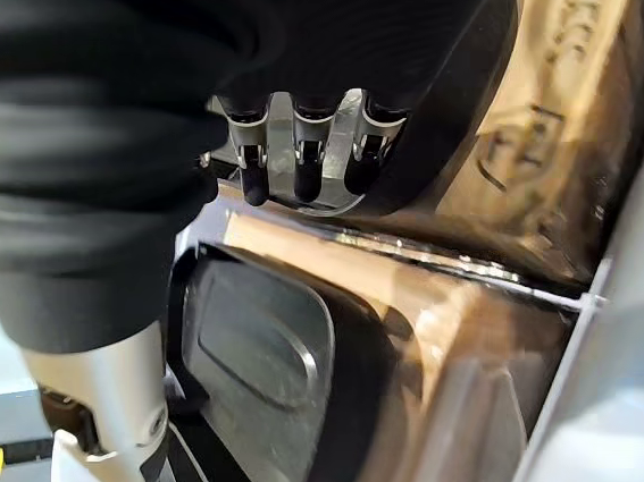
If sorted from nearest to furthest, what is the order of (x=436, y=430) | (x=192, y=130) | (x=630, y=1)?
(x=192, y=130)
(x=630, y=1)
(x=436, y=430)

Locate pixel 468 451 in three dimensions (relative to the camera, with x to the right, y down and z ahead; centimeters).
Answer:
(5.4, 7.9, 13.8)

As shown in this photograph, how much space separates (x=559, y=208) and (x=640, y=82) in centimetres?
3.9

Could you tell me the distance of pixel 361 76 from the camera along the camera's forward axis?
0.078 metres

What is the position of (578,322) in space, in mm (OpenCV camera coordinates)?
(82, 26, 122)

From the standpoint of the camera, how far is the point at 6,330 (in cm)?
6.1

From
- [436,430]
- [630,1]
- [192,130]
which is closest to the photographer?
[192,130]

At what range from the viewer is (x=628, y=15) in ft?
0.325

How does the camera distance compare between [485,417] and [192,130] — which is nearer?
[192,130]

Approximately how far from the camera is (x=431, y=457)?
0.138 metres

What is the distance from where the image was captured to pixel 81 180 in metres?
0.049

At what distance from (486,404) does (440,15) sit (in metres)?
0.131

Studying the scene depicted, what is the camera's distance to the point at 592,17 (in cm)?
10.2

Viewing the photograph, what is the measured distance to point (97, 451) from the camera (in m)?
0.072

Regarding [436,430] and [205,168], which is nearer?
[205,168]

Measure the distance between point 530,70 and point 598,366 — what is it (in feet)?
0.295

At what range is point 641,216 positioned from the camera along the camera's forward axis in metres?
0.111

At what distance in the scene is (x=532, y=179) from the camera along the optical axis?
111mm

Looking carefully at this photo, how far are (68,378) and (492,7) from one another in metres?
0.139

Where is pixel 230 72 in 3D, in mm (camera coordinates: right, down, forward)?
(-16, -29, 60)

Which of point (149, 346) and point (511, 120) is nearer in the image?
point (149, 346)

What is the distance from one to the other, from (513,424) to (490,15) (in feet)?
0.439
